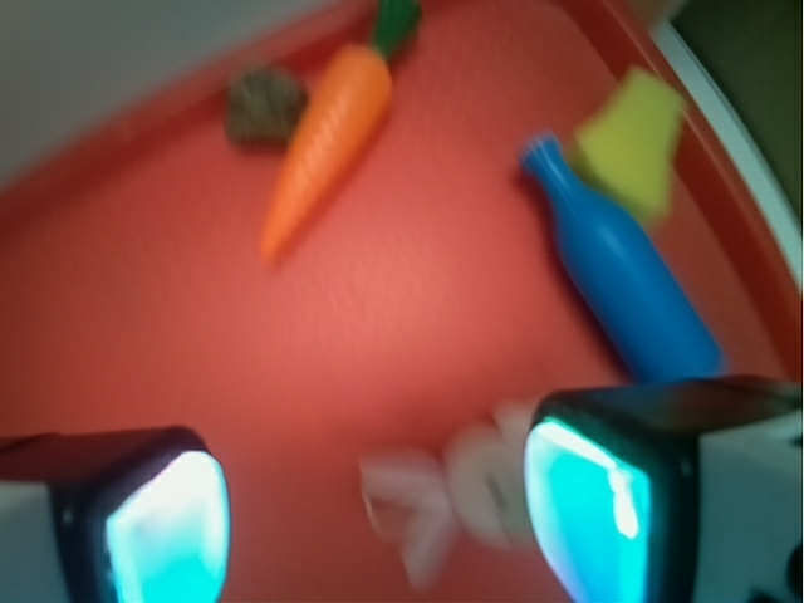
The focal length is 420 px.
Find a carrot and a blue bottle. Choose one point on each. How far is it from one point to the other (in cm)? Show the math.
Carrot: pixel (349, 103), depth ≈ 16.8 cm
Blue bottle: pixel (616, 266), depth ≈ 15.5 cm
Offset across the image ≈ 12.3 cm
Depth offset = 16.8 - 15.5 = 1.3 cm
Straight-line distance = √(offset across the image² + depth offset²) = √(12.3² + 1.3²) = 12.4 cm
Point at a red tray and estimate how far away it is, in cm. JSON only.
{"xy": [425, 307], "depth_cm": 18.0}
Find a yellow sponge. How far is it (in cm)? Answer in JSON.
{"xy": [623, 153], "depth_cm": 15.7}
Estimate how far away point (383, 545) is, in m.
0.17
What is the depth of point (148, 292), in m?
0.18
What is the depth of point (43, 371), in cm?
17.8
